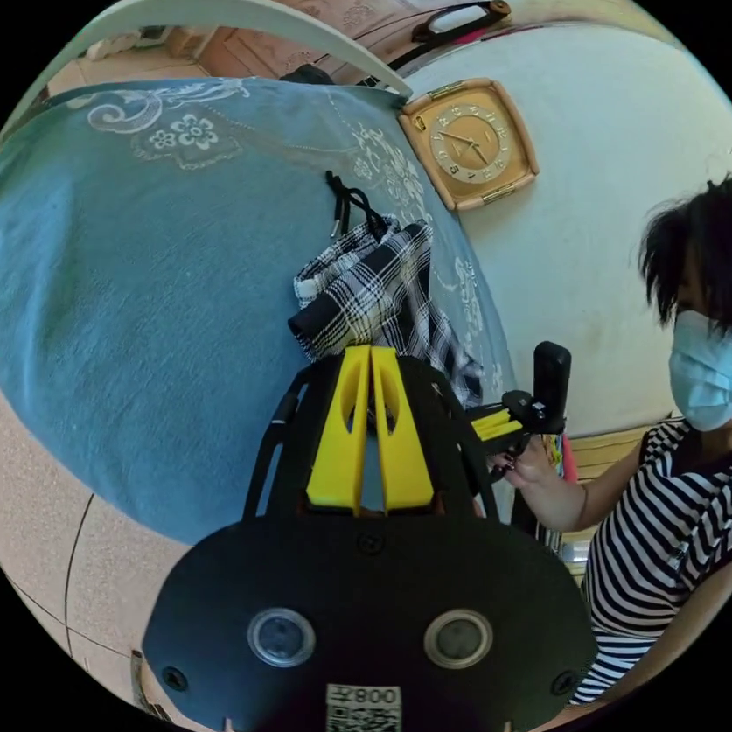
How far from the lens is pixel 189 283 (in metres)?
0.104

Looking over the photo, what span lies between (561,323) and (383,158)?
976 mm

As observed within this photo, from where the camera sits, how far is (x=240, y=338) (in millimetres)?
126

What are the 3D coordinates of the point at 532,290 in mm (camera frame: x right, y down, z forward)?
(648, -289, 805)

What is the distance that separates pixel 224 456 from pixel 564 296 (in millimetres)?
1119

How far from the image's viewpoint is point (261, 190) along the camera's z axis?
14.3 cm

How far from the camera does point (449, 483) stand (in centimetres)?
6.5

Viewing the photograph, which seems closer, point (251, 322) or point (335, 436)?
point (335, 436)

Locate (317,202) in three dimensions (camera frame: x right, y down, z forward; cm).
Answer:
(-4.4, -14.6, 19.0)

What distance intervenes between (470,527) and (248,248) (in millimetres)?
173

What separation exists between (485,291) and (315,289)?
82.9 centimetres

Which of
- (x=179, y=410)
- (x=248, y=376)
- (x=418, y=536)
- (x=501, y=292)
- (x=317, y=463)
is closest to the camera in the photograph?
(x=418, y=536)

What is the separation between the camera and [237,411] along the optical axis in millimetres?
120

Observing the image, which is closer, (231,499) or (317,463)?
(317,463)

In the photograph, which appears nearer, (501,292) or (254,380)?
(254,380)

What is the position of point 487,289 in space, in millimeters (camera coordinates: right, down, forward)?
(459, -288, 838)

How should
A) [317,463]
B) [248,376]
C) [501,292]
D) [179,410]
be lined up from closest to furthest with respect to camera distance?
[317,463]
[179,410]
[248,376]
[501,292]

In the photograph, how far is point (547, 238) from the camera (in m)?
0.638

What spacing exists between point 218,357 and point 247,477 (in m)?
0.066

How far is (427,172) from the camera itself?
0.521 m

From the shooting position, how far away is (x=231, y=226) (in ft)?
0.410

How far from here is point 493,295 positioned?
88.5 cm

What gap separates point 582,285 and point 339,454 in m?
1.095
